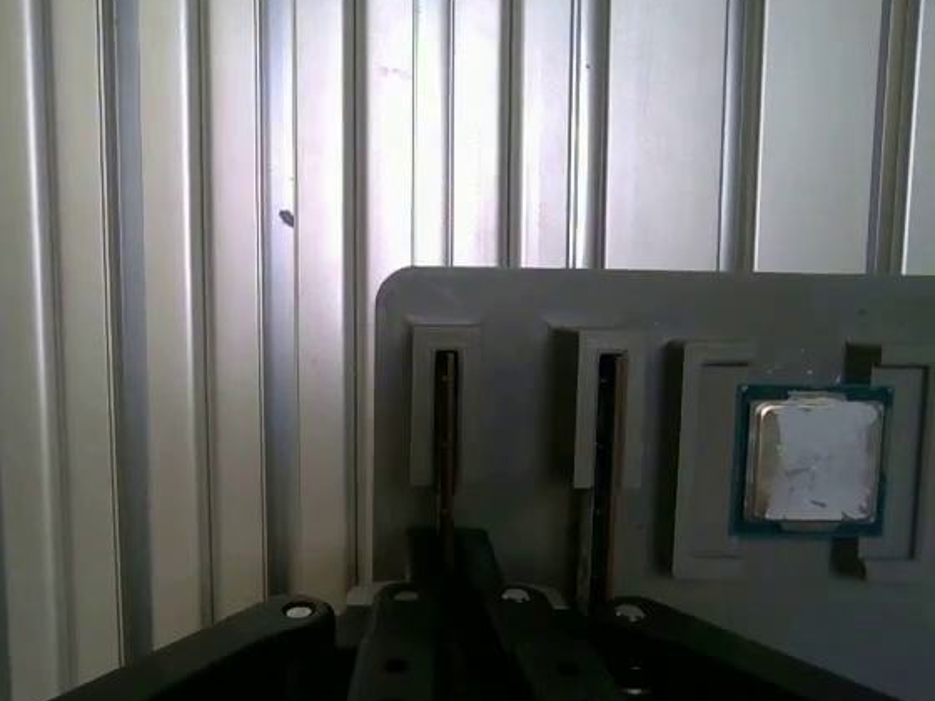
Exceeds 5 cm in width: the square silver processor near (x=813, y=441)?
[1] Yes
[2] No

2

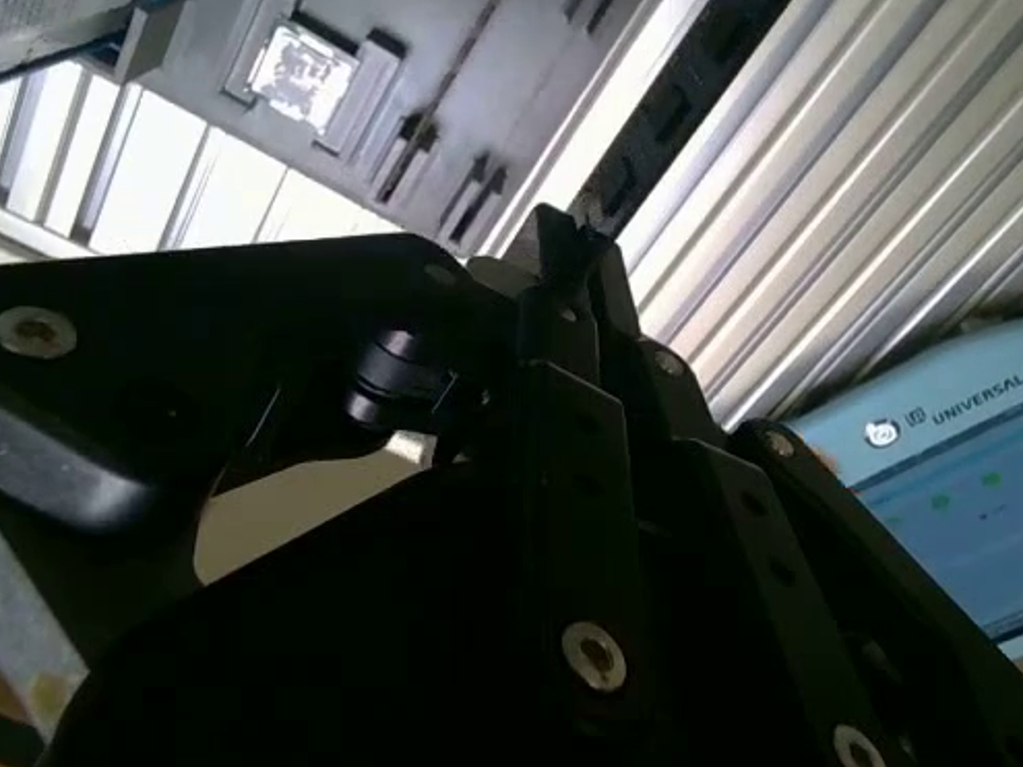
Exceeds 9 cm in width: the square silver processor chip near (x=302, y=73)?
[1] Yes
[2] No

2

